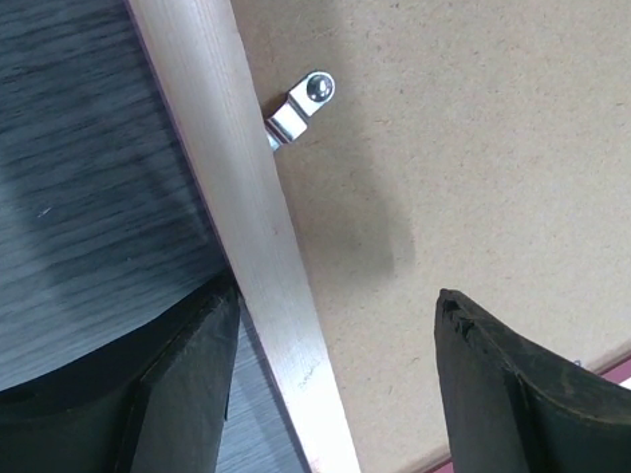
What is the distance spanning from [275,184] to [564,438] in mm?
86

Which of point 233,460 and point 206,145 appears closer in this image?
point 206,145

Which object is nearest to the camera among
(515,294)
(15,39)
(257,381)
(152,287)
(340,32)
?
(15,39)

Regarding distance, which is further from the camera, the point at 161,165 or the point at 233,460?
the point at 233,460

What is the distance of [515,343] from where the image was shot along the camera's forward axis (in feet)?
0.331

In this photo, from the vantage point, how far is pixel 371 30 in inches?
4.92

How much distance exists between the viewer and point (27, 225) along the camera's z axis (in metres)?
0.122

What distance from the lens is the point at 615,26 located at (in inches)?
6.00

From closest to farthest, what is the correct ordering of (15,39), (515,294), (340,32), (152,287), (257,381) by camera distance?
(15,39), (340,32), (152,287), (257,381), (515,294)

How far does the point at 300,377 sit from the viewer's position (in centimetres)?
17.3

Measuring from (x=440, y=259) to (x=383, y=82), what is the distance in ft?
0.215

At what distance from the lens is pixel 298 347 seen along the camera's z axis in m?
0.165

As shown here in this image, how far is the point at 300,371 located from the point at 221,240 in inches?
2.24

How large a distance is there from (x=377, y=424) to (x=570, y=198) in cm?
10.6

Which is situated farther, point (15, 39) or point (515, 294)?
point (515, 294)

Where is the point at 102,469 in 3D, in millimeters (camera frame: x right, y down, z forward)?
(-25, 28, 70)

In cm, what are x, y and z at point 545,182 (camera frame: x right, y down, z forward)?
(7.3, -1.7, 17.9)

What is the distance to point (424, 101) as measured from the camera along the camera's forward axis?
14.2 cm

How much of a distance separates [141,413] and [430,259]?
0.113 metres

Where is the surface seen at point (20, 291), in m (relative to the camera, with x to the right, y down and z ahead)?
(-0.064, 0.012, 0.130)

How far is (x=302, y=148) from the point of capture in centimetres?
13.6

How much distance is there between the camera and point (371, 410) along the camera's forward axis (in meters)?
0.207
